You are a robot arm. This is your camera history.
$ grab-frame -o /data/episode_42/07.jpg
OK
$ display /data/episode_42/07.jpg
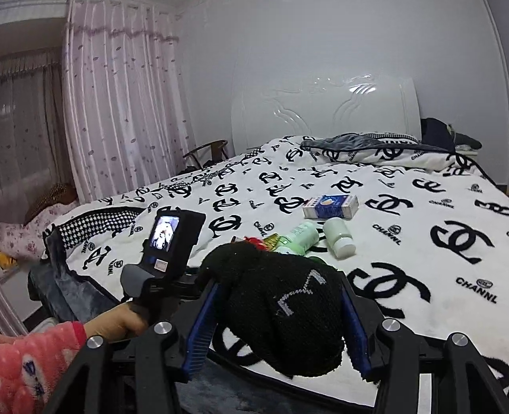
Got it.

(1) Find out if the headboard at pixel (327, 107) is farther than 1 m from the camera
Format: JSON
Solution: {"estimate": true}
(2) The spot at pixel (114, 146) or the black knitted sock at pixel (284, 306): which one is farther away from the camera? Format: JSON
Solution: {"estimate": "spot at pixel (114, 146)"}
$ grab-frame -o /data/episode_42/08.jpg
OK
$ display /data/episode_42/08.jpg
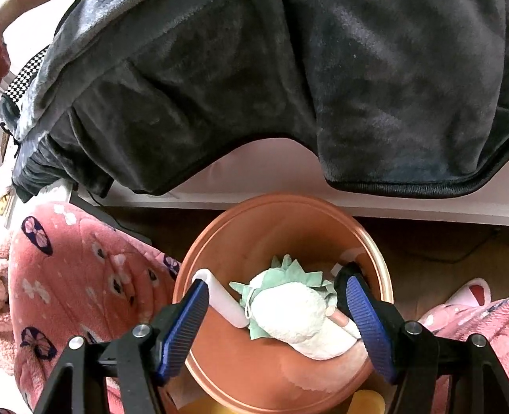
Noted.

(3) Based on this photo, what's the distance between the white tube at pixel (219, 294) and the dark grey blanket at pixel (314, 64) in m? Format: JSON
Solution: {"estimate_m": 0.26}
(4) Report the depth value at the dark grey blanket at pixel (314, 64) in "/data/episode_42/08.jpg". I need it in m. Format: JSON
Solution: {"estimate_m": 0.10}
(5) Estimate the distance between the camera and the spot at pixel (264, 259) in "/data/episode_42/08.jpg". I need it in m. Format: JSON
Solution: {"estimate_m": 0.34}
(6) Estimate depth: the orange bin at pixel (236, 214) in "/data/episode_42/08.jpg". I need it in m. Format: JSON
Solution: {"estimate_m": 0.28}
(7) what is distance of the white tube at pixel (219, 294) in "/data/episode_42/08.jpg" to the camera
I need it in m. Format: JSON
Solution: {"estimate_m": 0.28}
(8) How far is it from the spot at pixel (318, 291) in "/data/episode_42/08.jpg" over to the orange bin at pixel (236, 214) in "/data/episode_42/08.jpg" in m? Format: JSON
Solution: {"estimate_m": 0.15}
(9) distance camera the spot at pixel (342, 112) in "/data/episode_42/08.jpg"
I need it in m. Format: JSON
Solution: {"estimate_m": 0.12}
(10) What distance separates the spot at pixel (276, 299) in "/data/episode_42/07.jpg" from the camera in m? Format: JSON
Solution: {"estimate_m": 0.09}
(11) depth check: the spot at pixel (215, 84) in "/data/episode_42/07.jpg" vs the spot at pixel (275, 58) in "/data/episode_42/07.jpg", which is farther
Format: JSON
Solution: {"estimate": "spot at pixel (215, 84) in \"/data/episode_42/07.jpg\""}
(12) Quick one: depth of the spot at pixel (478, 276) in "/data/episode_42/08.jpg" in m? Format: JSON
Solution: {"estimate_m": 0.30}
